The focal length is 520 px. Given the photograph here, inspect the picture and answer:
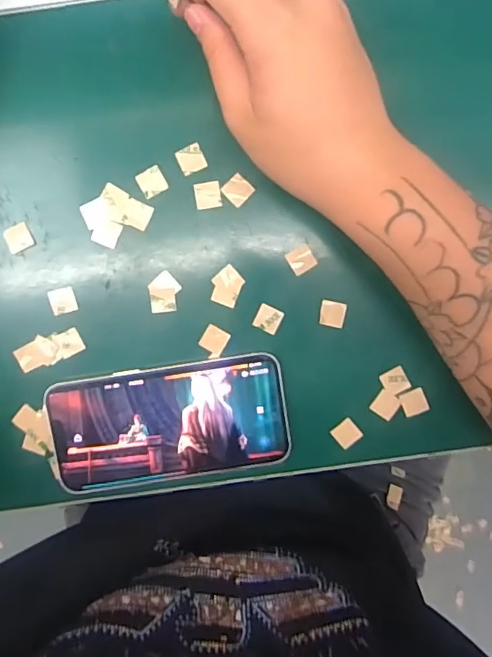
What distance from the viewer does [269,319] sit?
0.320 metres

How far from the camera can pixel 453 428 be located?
12.81 inches

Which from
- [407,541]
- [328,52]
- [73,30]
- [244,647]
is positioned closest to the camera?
[328,52]

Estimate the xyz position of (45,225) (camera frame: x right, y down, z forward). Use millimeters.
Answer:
(-122, -63, 314)

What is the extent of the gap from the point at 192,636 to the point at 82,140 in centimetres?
28.1

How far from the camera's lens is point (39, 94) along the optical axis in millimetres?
303

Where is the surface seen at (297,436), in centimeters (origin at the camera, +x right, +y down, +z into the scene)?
(3.3, 6.8, 32.8)

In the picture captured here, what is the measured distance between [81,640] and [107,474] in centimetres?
10.4

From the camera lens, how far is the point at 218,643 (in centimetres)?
26.2

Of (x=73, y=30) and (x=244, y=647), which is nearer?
(x=244, y=647)

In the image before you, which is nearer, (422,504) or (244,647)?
(244,647)

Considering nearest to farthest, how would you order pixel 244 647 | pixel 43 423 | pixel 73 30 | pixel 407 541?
pixel 244 647 < pixel 73 30 < pixel 43 423 < pixel 407 541

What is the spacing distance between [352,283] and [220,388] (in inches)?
4.07

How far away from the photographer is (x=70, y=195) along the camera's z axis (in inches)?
12.21

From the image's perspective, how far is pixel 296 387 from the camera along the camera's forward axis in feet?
1.069

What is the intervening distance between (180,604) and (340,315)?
186 millimetres

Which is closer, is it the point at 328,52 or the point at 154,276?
the point at 328,52

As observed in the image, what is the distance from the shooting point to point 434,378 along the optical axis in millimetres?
323

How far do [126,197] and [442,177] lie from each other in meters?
0.178

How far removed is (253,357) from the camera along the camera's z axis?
1.044 feet

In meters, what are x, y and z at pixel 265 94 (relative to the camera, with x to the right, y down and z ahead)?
(0.009, -0.104, 0.230)

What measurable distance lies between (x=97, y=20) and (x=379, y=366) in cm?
26.3

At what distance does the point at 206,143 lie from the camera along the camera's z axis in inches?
12.11
